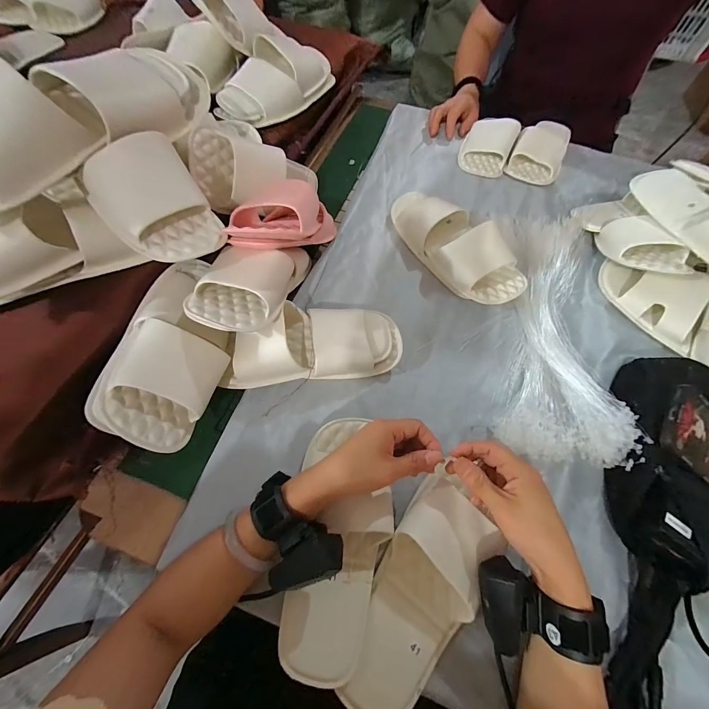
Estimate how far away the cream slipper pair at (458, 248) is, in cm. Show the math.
Endpoints: (408, 193), (514, 299)
Actual size ≈ 23.7 cm
Apparent size = √((514 − 408)² + (299 − 193)²) = 150 px
Focal length ≈ 320 px
Depth = focal length × actual size / apparent size = 320 × 23.7 / 150 = 50.6 cm
